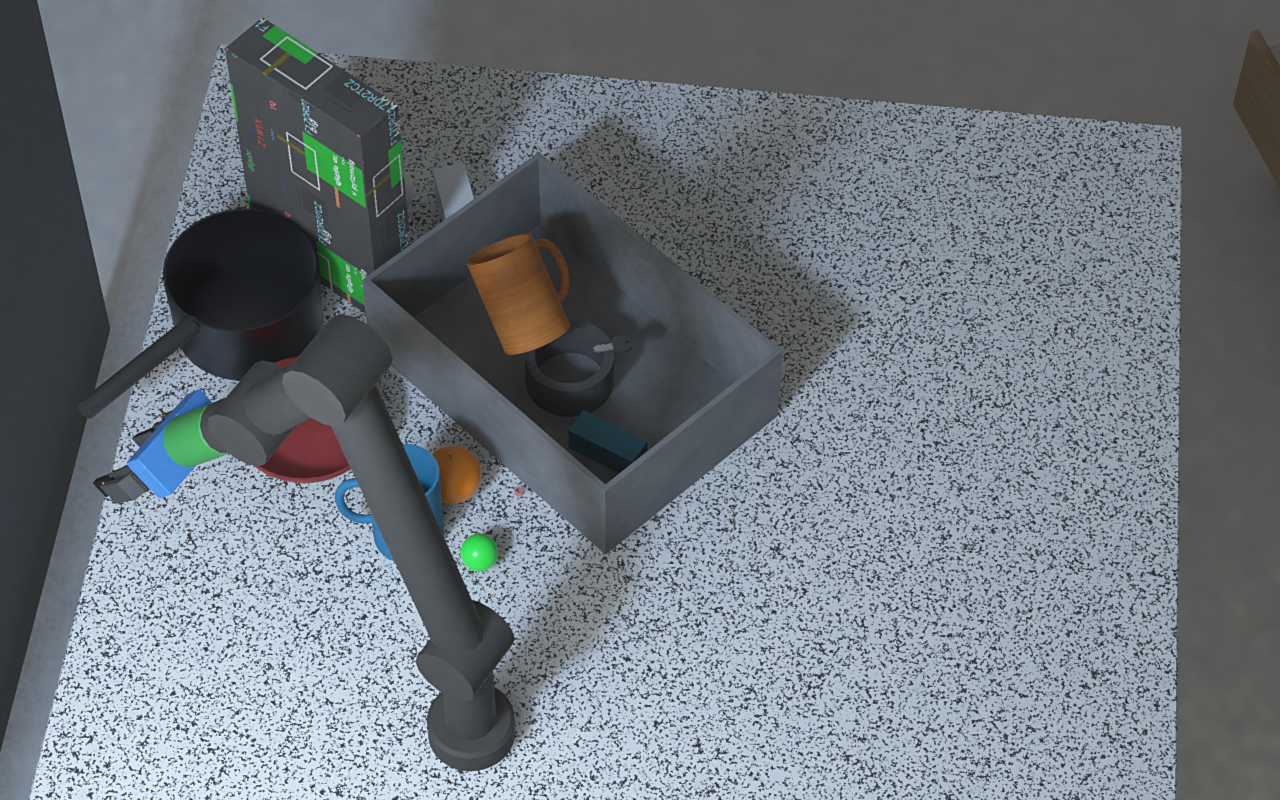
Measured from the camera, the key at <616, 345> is 3.36 m away.
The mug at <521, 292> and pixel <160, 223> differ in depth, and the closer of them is the mug at <521, 292>.
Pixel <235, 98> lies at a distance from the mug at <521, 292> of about 0.37 m.
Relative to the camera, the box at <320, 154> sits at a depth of 3.27 m.
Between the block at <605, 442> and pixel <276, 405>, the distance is 0.58 m.
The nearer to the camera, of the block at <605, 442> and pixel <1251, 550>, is the block at <605, 442>.
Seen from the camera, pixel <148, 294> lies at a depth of 4.24 m.
